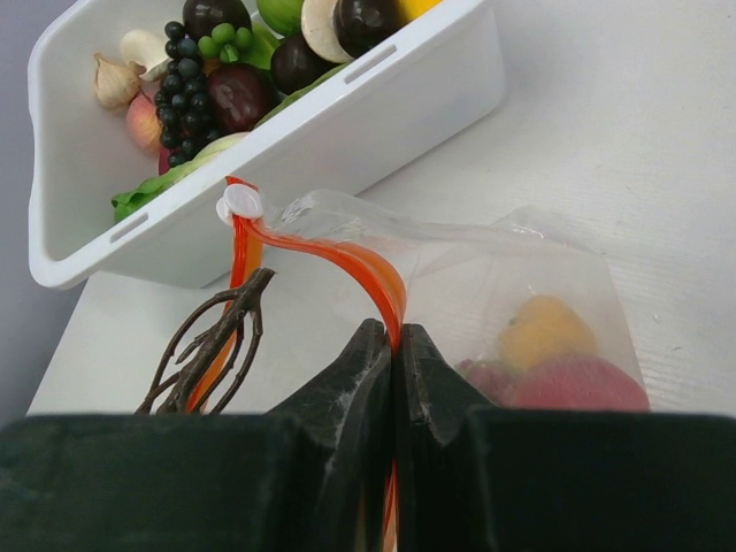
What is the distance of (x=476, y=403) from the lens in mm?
88

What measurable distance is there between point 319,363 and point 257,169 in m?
0.174

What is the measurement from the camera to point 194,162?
44.2 centimetres

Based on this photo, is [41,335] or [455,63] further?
[41,335]

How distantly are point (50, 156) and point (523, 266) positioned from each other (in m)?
0.429

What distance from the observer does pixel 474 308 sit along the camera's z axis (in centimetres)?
37.5

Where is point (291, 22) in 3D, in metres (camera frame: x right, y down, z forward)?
(-0.073, -0.245, 0.481)

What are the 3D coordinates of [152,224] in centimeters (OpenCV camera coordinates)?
(-15.2, -3.6, 36.1)

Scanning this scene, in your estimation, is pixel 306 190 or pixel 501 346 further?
pixel 306 190

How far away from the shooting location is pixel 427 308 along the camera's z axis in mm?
390

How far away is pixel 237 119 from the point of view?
48.6 cm

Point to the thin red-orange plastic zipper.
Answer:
[350,262]

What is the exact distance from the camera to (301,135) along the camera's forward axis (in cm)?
33.0

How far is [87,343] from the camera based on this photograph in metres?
0.585

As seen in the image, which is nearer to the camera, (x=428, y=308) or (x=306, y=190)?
(x=428, y=308)

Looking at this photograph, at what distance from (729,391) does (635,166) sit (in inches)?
6.67

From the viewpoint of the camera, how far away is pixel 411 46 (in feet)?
0.978

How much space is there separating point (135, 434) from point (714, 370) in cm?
35.6
